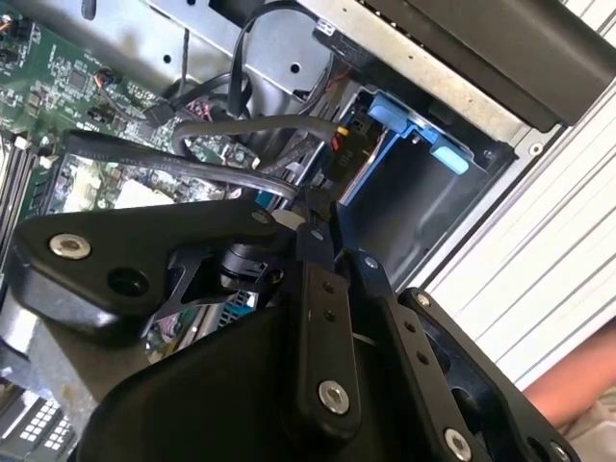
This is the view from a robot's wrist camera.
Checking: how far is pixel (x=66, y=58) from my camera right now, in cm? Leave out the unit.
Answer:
27.7
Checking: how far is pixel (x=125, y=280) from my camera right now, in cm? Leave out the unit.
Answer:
7.1
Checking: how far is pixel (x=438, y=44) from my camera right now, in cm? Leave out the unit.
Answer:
13.3
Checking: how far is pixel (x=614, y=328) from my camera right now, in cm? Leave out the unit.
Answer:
45.0
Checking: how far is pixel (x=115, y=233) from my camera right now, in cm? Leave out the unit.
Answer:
7.7
